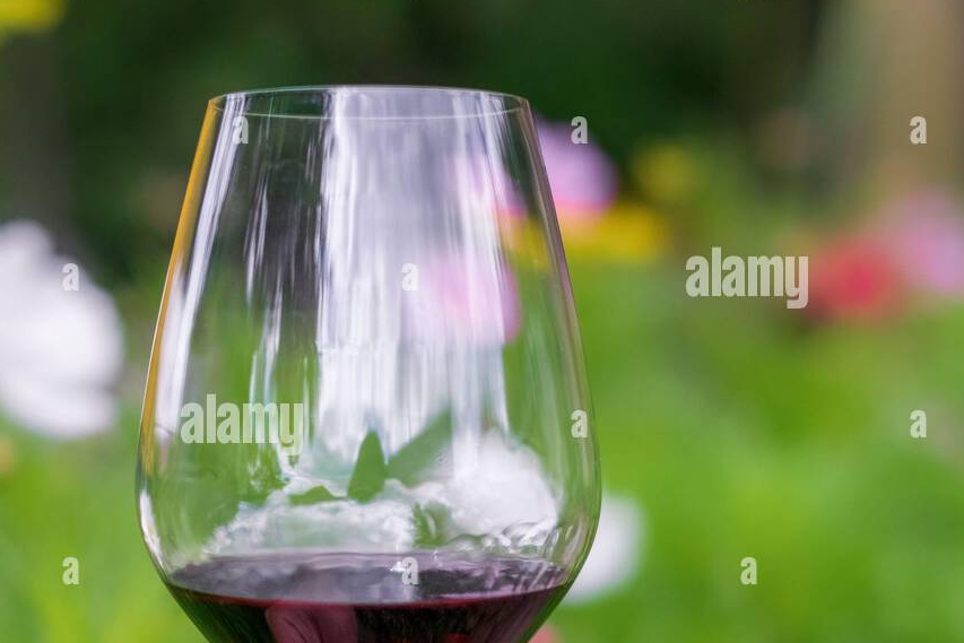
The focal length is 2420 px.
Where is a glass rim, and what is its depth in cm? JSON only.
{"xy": [368, 89], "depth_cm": 50.8}
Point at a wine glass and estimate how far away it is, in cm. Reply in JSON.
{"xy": [367, 416], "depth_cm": 51.4}
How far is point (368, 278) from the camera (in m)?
0.510
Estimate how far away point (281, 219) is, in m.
0.516
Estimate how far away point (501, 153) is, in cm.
51.7
